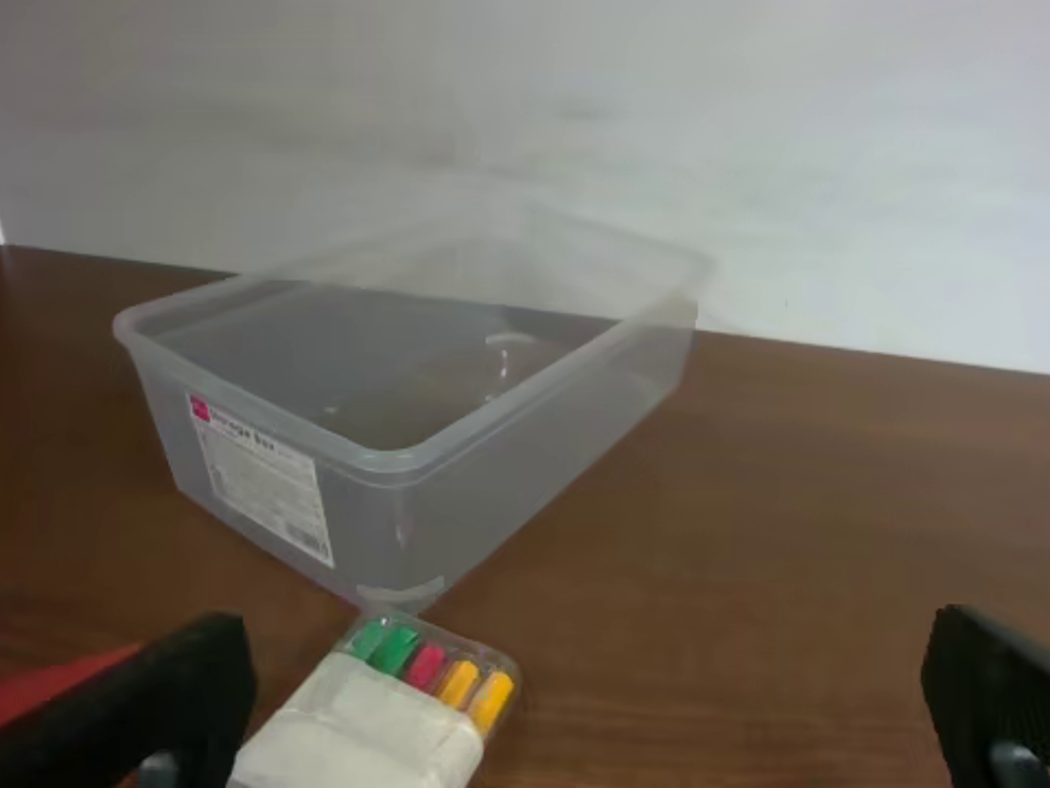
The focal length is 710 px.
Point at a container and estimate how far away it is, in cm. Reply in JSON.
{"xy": [397, 381], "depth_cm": 49.3}
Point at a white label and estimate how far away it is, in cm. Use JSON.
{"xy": [259, 469], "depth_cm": 29.3}
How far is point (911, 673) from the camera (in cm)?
31.7
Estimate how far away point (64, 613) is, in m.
0.30
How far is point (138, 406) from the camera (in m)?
0.43
